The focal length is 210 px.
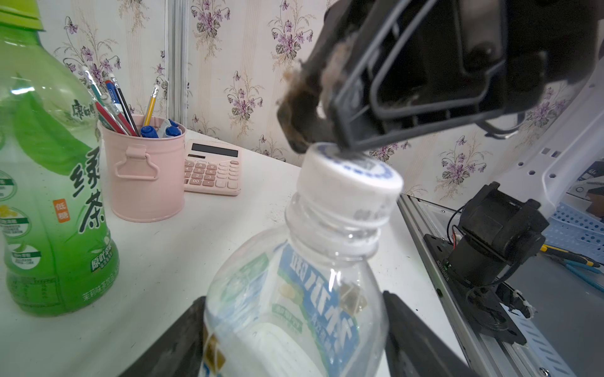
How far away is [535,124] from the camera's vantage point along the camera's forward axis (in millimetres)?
545

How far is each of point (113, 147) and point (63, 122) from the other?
0.439ft

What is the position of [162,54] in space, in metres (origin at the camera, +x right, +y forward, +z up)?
(-0.386, 0.601, 0.350)

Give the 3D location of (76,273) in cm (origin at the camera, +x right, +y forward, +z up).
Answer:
(-18.0, 17.2, -6.6)

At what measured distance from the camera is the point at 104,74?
47.4 centimetres

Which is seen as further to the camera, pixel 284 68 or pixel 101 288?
pixel 284 68

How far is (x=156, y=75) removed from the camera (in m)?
0.600

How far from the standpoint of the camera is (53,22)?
1.224 ft

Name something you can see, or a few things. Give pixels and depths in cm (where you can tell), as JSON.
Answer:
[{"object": "white cap", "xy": [353, 182]}, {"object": "pink pen cup", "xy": [147, 176], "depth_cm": 26.6}, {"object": "calculator", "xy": [212, 170], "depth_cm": 42.7}, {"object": "clear bottle", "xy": [293, 293]}]

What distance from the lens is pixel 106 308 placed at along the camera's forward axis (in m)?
0.192

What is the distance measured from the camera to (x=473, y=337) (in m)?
0.271

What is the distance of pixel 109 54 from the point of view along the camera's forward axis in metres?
0.472

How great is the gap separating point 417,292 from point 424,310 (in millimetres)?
29

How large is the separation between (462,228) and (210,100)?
2.353 ft

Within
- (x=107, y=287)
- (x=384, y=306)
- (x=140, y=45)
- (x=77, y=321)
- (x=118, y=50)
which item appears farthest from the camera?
(x=140, y=45)

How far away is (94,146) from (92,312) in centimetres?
14.0

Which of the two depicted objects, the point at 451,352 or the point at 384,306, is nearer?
the point at 451,352

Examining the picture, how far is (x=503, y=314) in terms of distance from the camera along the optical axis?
0.304 meters
